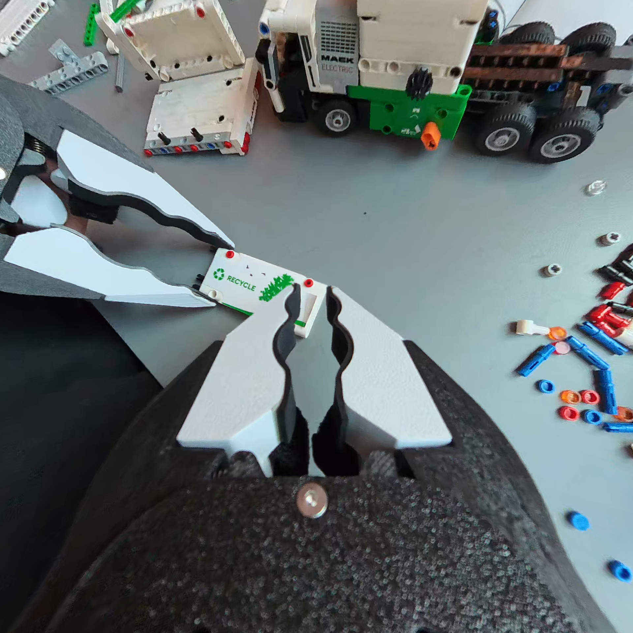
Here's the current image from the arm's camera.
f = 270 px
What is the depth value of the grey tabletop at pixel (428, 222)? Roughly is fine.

18 cm.

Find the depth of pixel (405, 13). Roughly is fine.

12 cm.

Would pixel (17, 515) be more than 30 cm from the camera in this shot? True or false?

False.

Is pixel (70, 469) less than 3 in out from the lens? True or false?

False.

